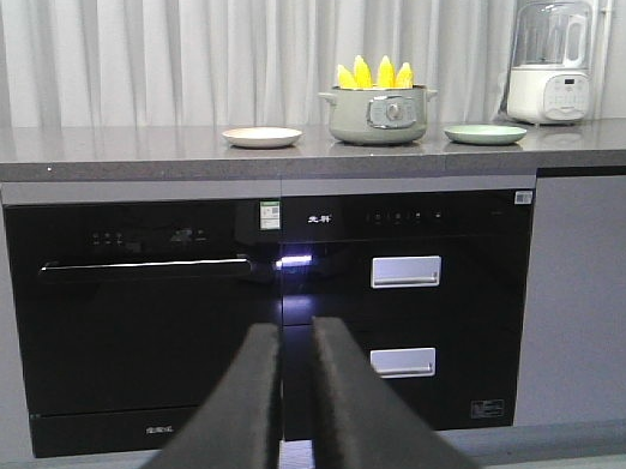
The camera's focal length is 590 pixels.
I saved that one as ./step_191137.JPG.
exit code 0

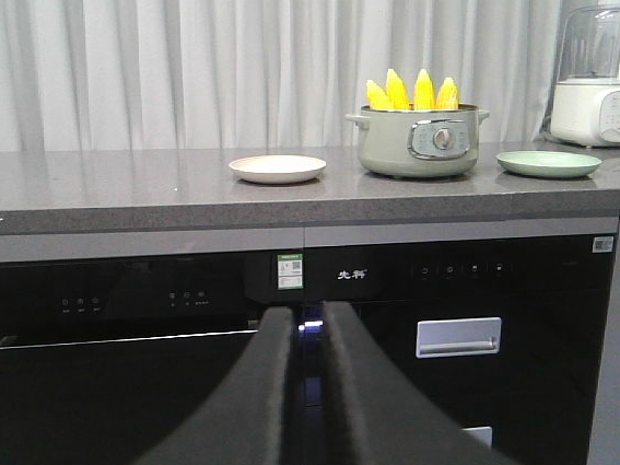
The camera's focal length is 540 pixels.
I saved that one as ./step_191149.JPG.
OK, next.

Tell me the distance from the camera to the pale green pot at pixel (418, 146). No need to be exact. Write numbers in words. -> one hundred one centimetres
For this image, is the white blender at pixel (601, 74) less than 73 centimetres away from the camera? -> no
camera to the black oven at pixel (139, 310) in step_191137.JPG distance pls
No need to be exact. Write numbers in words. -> one hundred thirty-five centimetres
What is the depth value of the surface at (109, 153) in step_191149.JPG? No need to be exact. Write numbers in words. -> one hundred forty-two centimetres
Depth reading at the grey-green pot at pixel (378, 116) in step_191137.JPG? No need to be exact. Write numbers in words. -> one hundred thirty-eight centimetres
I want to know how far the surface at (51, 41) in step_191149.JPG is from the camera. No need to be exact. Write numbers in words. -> one hundred thirty-nine centimetres
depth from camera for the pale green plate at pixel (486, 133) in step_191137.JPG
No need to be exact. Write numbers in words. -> one hundred fifty-five centimetres
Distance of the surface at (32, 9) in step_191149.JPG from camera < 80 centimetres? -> no
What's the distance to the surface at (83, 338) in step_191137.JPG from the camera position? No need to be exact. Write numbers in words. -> one hundred thirty-five centimetres
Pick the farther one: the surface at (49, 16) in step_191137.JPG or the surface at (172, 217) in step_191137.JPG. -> the surface at (49, 16) in step_191137.JPG
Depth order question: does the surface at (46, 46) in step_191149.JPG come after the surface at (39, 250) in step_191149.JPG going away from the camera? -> yes
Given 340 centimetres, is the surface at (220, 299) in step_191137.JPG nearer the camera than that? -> yes
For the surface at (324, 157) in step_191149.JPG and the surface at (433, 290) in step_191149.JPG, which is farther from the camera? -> the surface at (324, 157) in step_191149.JPG
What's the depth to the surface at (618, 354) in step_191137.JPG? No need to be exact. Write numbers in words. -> one hundred fifty-six centimetres
